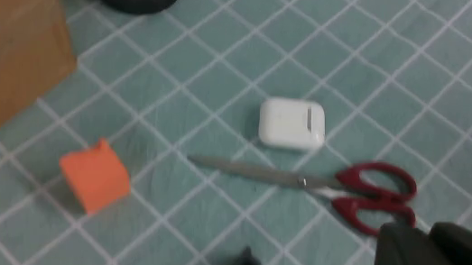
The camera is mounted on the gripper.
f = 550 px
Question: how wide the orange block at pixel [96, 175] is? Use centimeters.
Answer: Something like 3.8 cm.

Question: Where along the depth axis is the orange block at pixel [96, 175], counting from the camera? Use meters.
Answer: Looks like 0.393 m.

